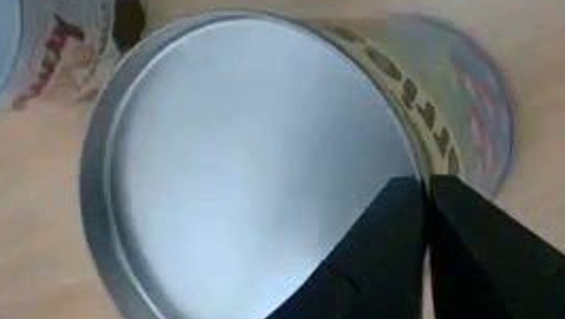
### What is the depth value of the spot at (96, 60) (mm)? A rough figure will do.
219 millimetres

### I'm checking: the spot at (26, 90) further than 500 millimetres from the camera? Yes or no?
No

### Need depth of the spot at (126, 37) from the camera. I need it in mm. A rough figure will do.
229 millimetres

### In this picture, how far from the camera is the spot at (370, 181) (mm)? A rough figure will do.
118 millimetres

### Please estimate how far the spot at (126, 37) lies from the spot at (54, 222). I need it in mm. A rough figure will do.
85 millimetres

